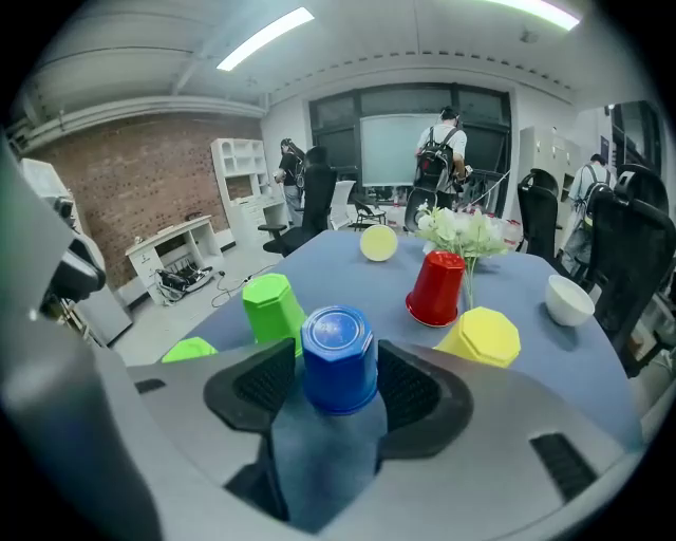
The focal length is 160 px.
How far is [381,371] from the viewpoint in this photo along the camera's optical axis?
0.08 metres

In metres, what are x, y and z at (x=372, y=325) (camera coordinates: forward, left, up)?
(0.190, -0.044, -0.077)

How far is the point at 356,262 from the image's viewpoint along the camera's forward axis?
330 millimetres

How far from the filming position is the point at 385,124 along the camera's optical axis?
7.203 ft

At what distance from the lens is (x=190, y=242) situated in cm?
170.3

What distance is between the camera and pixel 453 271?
0.15 metres

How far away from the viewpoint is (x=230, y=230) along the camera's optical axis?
268.5 cm

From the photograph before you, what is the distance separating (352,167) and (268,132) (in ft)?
6.56

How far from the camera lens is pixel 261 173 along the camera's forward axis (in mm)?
2876

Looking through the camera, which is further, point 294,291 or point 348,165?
point 348,165

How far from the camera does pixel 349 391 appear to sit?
0.09 metres

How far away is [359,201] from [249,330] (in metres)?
2.42

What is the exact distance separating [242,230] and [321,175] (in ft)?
7.29

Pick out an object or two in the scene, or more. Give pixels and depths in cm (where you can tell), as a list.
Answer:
- green cup [274, 308]: 13.6 cm
- yellow cup [485, 336]
- red cup [437, 287]: 16.5 cm
- blue cup [339, 359]: 8.0 cm

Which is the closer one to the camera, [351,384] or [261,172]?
[351,384]

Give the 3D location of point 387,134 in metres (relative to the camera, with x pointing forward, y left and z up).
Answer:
(2.280, -0.871, 2.288)

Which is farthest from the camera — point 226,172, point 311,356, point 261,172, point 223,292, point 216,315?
point 261,172

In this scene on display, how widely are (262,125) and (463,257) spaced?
168.70 inches
